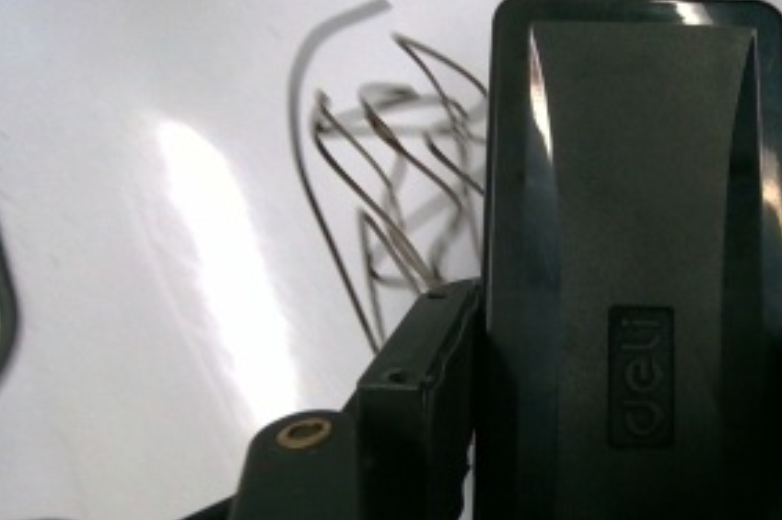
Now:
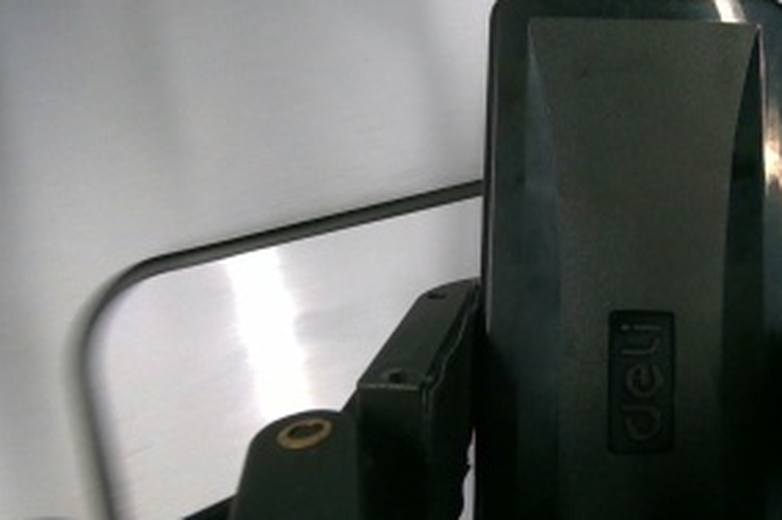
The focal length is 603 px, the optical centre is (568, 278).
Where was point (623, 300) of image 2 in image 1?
moved
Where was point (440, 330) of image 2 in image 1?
on the gripper
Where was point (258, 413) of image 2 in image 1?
[125, 105]
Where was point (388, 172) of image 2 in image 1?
out of view
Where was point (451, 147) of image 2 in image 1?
out of view
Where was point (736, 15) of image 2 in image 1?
moved
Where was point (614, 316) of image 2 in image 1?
moved
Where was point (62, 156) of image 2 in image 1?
out of view
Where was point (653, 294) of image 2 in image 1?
moved
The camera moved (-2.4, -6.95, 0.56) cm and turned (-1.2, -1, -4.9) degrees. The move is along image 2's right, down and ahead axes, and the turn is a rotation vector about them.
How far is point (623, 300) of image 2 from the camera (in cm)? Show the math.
In image 1: it moved, so can't triangulate
Estimated depth ≈ 8.0 cm
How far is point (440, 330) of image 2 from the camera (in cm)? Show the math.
In image 1: it moves with the camera, so can't triangulate
Estimated depth ≈ 7.6 cm
